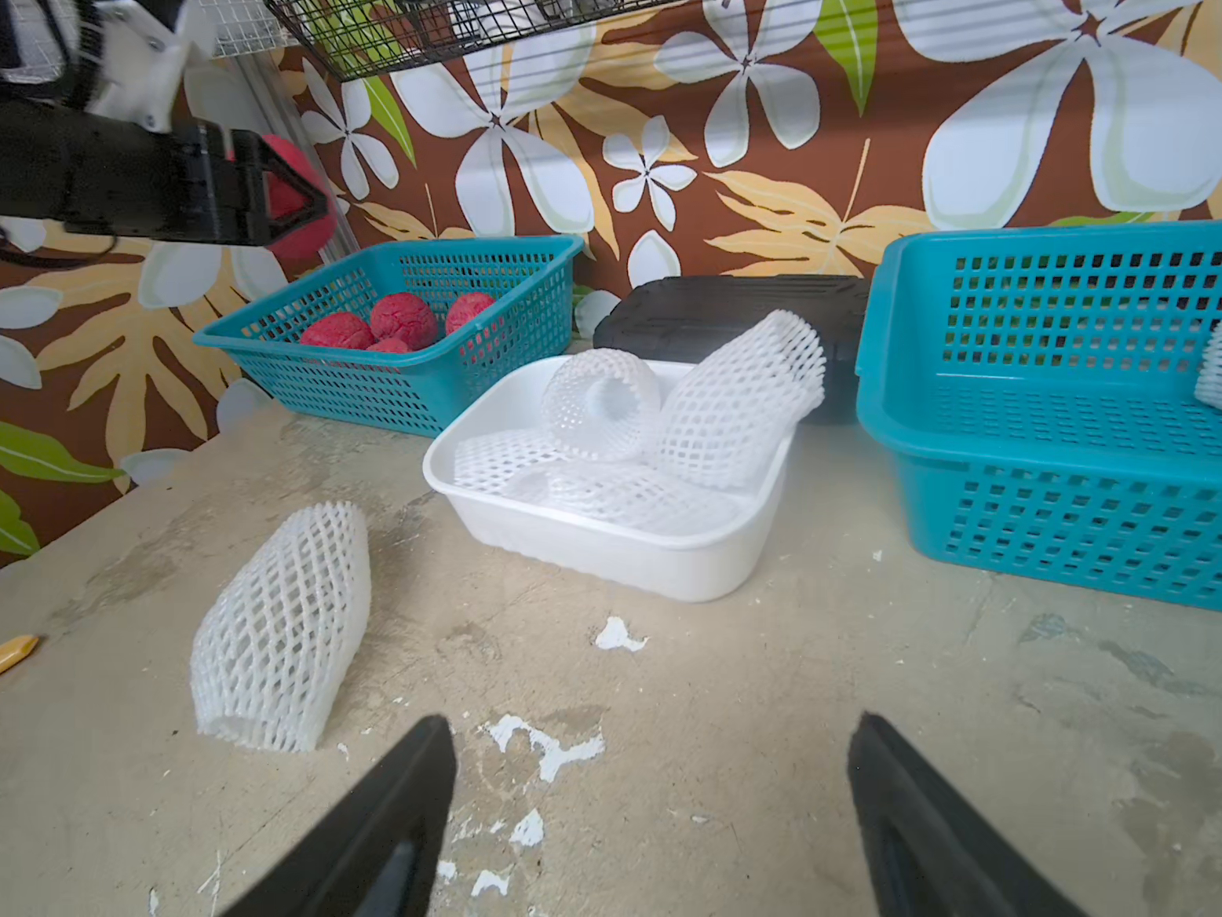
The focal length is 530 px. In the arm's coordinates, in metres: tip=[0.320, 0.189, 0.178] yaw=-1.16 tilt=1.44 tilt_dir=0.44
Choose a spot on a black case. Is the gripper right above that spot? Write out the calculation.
Black case: at (680, 316)
Going straight down, the gripper lands: below the picture
Offset right in the picture ≈ 0.010 m
Offset up in the picture ≈ 0.391 m
Picture right, in the arm's axes = (cos(yaw), sin(yaw)) = (cos(-1.16), sin(-1.16)) = (0.399, -0.917)
Picture up, in the arm's axes = (-sin(yaw), cos(yaw)) = (0.917, 0.399)
Move = offset right × picture right + offset up × picture up = 0.010 × (0.399, -0.917) + 0.391 × (0.917, 0.399) = (0.363, 0.147) m
New position = tip + move = (0.320, 0.189) + (0.363, 0.147) = (0.683, 0.336) m
Distance to move = √(0.363² + 0.147²) = 0.392 m
Lined up (within 0.02 m)? 0.392 ≥ 0.02, so no
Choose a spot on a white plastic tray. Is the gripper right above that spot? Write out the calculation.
White plastic tray: at (690, 568)
Going straight down, the gripper lands: below the picture
Offset right in the picture ≈ 0.001 m
Offset up in the picture ≈ 0.153 m
Picture right, in the arm's axes = (cos(yaw), sin(yaw)) = (cos(-1.16), sin(-1.16)) = (0.399, -0.917)
Picture up, in the arm's axes = (-sin(yaw), cos(yaw)) = (0.917, 0.399)
Move = offset right × picture right + offset up × picture up = 0.001 × (0.399, -0.917) + 0.153 × (0.917, 0.399) = (0.141, 0.060) m
New position = tip + move = (0.320, 0.189) + (0.141, 0.060) = (0.461, 0.249) m
Distance to move = √(0.141² + 0.060²) = 0.153 m
Lined up (within 0.02 m)? 0.153 ≥ 0.02, so no
